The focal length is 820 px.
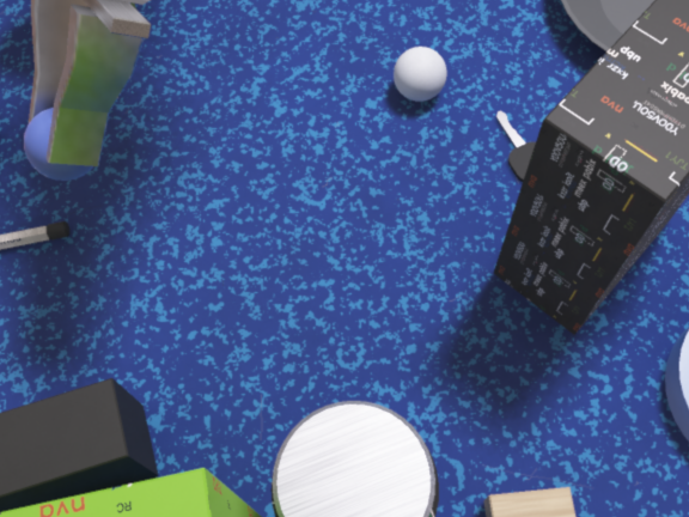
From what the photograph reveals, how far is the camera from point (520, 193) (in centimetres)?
39.7

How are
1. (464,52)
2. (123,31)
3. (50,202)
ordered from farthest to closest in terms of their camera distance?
(464,52) → (50,202) → (123,31)

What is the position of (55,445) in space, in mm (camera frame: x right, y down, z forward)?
(-140, 91, 399)

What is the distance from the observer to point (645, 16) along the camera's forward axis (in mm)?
358

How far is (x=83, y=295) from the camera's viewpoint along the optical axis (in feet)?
1.628

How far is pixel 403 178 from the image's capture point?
0.519 meters

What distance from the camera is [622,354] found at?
468mm

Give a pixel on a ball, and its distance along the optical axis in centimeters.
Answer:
[420,73], 51.3 centimeters

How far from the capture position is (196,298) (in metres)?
0.492

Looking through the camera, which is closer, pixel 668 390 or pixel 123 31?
pixel 123 31

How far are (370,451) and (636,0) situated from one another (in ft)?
1.315

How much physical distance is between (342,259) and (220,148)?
112mm

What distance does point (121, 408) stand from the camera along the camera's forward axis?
41.1cm

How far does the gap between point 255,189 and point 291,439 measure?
0.237m

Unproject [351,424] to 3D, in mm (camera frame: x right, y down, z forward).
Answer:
(3, 64, 316)

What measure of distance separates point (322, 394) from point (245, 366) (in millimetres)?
47

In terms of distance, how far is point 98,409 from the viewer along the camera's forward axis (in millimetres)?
405

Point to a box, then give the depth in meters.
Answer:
[53, 450], 0.398 meters

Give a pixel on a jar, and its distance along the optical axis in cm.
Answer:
(354,481), 30.7 cm

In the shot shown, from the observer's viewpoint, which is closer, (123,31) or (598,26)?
(123,31)
